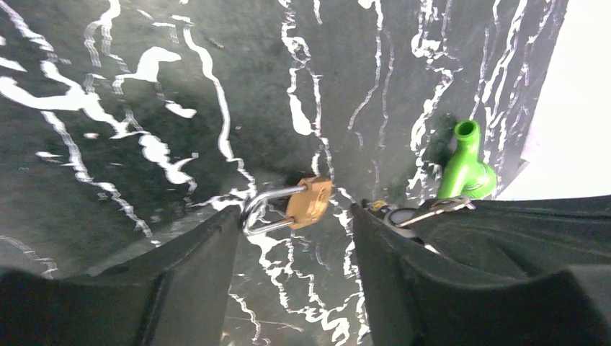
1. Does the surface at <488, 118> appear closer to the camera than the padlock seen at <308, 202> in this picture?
no
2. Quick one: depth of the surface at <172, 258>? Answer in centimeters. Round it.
That's 8 cm.
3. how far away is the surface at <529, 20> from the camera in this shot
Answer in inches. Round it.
11 in from the camera.
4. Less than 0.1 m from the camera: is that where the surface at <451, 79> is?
no
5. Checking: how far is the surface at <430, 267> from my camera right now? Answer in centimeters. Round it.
Roughly 8 cm from the viewpoint.
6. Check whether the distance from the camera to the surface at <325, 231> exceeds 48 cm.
no
